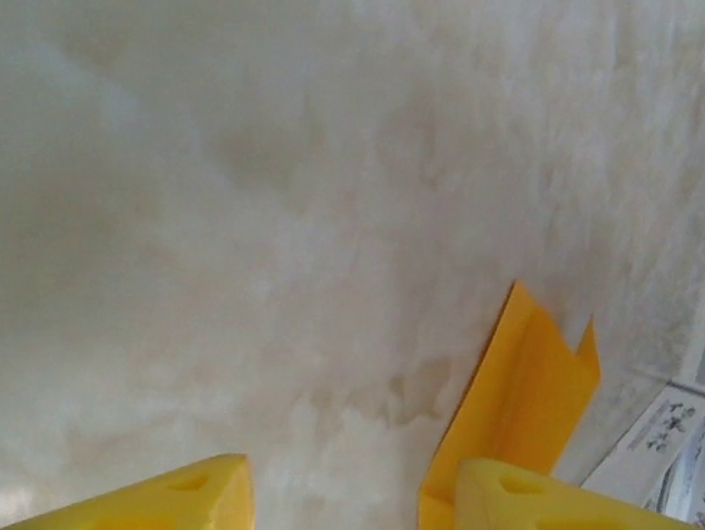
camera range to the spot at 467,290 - 21.7 centimeters
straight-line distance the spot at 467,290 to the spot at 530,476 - 13.8 centimeters
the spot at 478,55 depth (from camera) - 18.7 centimeters
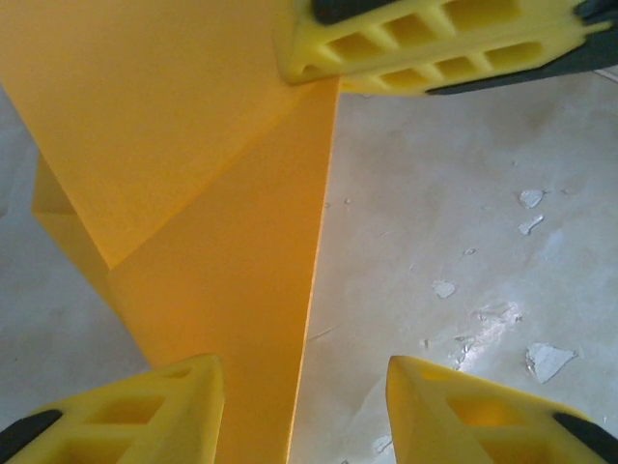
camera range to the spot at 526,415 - 6.3 centimeters
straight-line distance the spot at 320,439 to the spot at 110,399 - 7.8 centimeters
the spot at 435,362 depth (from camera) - 12.9 centimeters
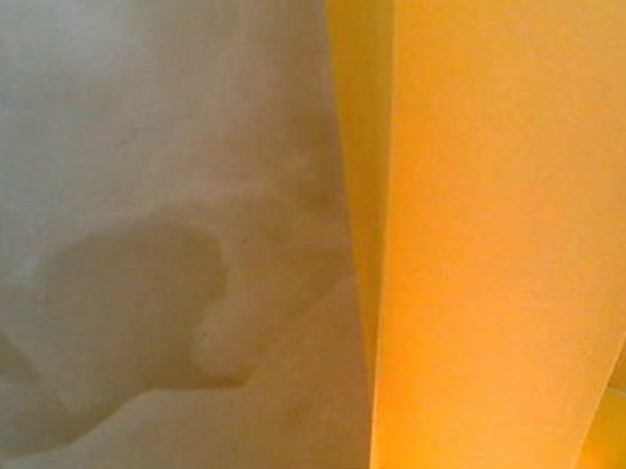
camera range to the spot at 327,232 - 10.1 centimeters
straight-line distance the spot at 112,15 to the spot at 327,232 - 4.5 centimeters
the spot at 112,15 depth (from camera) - 7.4 centimeters
